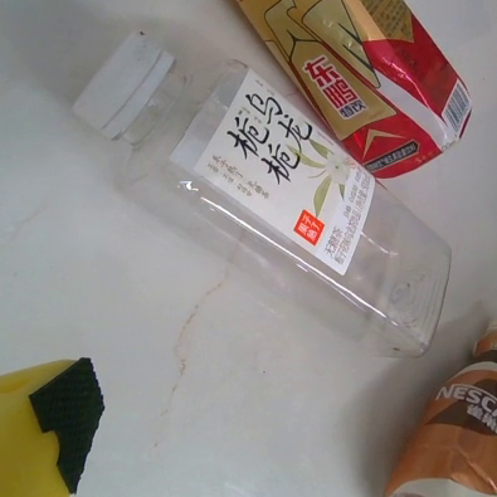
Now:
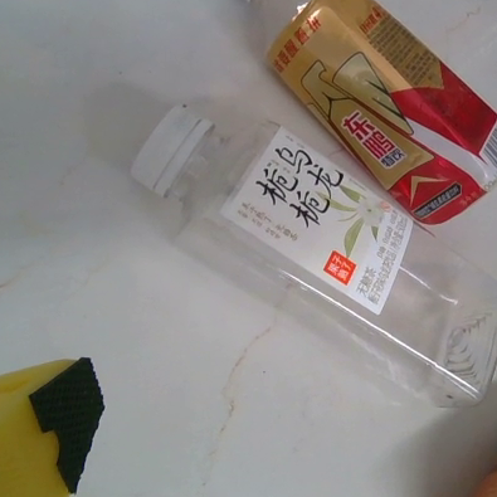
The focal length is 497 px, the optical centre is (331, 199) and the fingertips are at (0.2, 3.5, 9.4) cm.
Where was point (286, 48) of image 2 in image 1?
out of view
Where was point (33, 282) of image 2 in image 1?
out of view
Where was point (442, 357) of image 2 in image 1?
[390, 312]
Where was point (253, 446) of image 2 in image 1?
[205, 403]
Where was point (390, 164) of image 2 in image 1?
[349, 114]
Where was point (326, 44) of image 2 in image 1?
out of view
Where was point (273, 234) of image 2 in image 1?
[245, 191]
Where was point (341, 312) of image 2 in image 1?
[308, 272]
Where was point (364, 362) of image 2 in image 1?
[312, 315]
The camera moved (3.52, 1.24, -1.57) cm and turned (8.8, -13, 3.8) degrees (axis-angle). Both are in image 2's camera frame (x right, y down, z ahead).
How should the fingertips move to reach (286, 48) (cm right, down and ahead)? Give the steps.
Match in image 1: out of view, so can't triangulate
Estimated depth ≈ 25.6 cm
Right of the camera = (x − centre x) × depth ÷ focal length = (286 − 331) × 25.6 ÷ 497 = -2.3 cm
Down from the camera = (y − centre y) × depth ÷ focal length = (48 − 199) × 25.6 ÷ 497 = -7.8 cm
Offset = (right, down, depth) − fingertips = (-2.3, -7.8, 25.6) − (0.2, 3.5, 9.4) = (-2.5, -11.3, 16.2) cm
If I closed now, would that point be between the fingertips? no
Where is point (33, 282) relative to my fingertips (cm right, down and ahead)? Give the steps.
Match in image 1: out of view, so can't triangulate
Estimated depth ≈ 20.2 cm
Right of the camera ≈ -12.3 cm
Down from the camera ≈ 3.4 cm
Offset = (right, down, depth) − fingertips = (-12.3, 3.4, 20.2) − (0.2, 3.5, 9.4) = (-12.5, -0.1, 10.8) cm
If I closed now, would that point be between the fingertips? no
